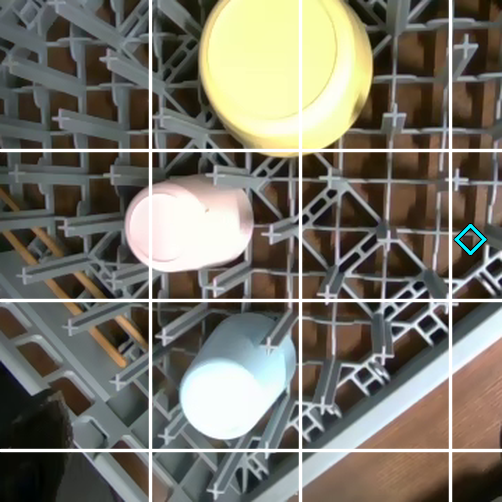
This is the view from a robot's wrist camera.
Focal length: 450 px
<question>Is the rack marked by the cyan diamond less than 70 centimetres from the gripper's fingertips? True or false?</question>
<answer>true</answer>
